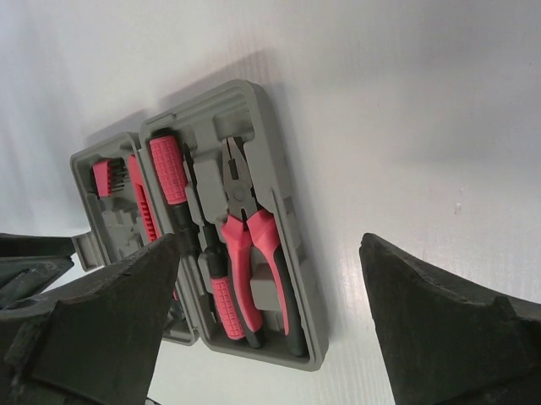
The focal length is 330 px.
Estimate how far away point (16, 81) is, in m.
0.409
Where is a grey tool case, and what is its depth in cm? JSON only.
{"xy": [235, 109], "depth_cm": 22.3}
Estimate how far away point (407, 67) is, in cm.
16.8
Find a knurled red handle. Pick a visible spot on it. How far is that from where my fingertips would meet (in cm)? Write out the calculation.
Where the fingertips would meet: at (269, 239), depth: about 14.9 cm
Knurled red handle: at (167, 159), depth: about 25.5 cm
Ahead = object depth - fingertip depth = 25.5 - 14.9 = 10.6 cm
Right of the fingertips: about -7.9 cm
Down from the fingertips: about -5.0 cm
Total distance = sqrt(ahead^2 + right^2 + down^2) = sqrt(10.6^2 + (-7.9)^2 + (-5.0)^2) = 14.1 cm
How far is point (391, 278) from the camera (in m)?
0.111
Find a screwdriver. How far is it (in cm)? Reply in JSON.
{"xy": [215, 251], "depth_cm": 25.5}
